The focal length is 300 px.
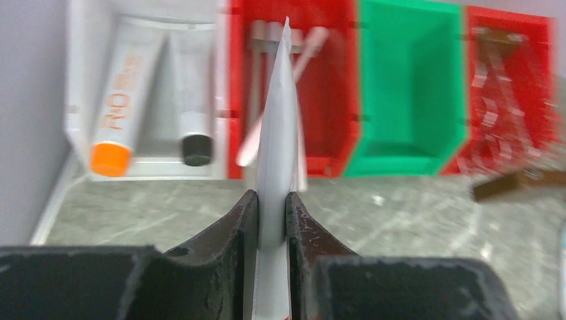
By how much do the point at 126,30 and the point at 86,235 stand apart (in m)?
0.206

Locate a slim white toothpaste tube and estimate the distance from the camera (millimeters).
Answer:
[278,131], 126 millimeters

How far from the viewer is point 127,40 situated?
287 millimetres

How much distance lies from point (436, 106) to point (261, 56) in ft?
0.659

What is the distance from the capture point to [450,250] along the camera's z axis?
38.2 cm

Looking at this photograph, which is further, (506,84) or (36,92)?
(506,84)

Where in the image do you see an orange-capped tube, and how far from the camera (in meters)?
[118,104], 0.252 meters

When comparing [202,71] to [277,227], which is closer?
[277,227]

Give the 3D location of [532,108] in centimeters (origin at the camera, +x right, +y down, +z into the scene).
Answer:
(29.1, -6.0, 34.1)

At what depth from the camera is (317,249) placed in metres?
0.077

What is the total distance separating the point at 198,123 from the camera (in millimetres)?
257

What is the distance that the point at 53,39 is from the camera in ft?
0.792

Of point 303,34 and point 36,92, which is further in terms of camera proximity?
point 303,34

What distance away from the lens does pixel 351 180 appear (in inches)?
13.98

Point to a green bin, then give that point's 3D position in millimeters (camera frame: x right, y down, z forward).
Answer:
(408, 90), at (158, -87, 371)

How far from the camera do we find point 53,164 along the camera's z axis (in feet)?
0.939

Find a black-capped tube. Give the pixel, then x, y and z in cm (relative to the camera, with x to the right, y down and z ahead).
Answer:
[194,110], at (-7.7, -4.3, 26.2)

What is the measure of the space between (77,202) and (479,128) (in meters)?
0.410

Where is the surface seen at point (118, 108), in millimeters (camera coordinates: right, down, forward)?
(-138, -44, 251)

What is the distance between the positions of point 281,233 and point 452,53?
28.5cm

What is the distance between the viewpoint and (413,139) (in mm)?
367

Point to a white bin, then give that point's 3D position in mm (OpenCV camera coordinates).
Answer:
[83,97], at (-155, -49, 231)
